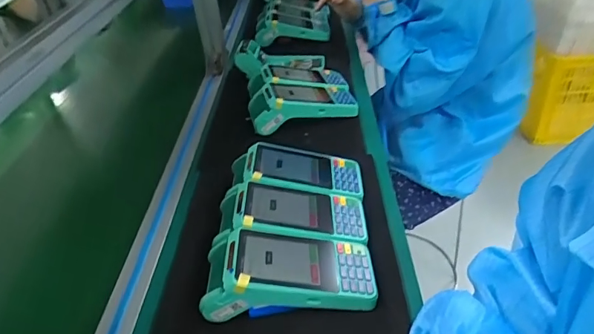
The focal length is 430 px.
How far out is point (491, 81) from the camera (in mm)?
755

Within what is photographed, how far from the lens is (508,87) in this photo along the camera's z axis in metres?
0.77

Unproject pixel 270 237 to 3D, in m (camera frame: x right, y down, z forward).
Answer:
(-0.027, 0.073, 0.450)

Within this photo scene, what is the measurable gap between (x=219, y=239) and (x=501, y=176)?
133.0 cm

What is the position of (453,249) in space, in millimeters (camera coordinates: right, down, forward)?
(480, 254, 1326)

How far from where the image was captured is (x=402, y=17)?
68.9cm

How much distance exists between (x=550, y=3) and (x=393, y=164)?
69.2 centimetres

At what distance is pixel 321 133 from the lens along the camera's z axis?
67.3cm

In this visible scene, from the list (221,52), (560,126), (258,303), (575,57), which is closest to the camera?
(258,303)

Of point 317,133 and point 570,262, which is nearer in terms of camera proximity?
point 570,262

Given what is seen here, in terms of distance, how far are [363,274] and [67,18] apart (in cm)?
78.9

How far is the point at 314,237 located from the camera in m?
0.46

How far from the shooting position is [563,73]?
130.6cm

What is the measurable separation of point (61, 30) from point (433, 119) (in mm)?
777

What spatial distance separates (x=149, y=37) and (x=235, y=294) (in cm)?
88.5

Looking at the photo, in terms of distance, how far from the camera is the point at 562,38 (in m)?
1.22

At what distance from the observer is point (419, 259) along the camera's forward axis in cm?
132.0

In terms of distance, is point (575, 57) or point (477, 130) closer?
point (477, 130)

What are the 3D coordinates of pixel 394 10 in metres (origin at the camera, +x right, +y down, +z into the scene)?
(0.154, -0.247, 0.679)

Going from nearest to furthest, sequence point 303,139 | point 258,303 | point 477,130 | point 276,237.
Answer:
point 258,303 → point 276,237 → point 303,139 → point 477,130

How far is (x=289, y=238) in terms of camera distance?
45.4cm

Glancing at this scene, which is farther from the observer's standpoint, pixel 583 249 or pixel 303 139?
pixel 303 139

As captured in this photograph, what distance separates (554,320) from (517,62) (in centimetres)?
51.5
